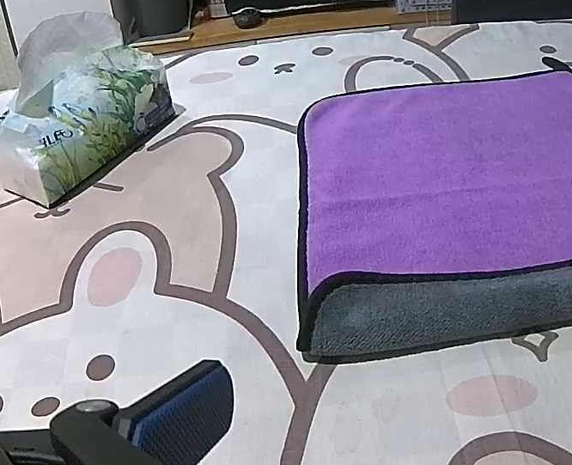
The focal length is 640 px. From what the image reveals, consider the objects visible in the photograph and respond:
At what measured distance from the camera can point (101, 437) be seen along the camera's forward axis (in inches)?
3.69

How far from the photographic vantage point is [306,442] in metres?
0.331

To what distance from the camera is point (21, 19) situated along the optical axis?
218.5 centimetres

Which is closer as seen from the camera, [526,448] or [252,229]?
[526,448]

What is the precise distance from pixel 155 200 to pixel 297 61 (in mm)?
275

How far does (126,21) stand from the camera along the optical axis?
2.259 metres

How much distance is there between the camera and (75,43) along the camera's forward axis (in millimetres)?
575

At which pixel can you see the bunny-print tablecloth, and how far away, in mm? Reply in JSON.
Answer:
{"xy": [359, 449], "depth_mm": 320}

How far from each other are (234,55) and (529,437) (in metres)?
0.589

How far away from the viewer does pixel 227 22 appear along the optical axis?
229.3cm

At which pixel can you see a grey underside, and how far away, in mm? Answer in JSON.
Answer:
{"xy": [532, 295], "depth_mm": 362}

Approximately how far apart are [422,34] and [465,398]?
0.522 meters

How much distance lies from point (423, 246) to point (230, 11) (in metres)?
2.040

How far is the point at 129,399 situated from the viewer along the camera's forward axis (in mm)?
373

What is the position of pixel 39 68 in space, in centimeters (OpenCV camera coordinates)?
(-23.2, -14.5, 54.8)

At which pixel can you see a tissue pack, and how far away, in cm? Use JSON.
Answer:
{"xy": [85, 114], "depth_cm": 54.9}

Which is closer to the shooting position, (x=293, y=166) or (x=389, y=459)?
(x=389, y=459)

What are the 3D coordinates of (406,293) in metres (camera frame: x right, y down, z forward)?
(0.072, 0.037, 0.380)

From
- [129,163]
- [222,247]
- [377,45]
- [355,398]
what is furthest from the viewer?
[377,45]

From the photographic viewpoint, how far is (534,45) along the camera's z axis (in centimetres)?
68.2
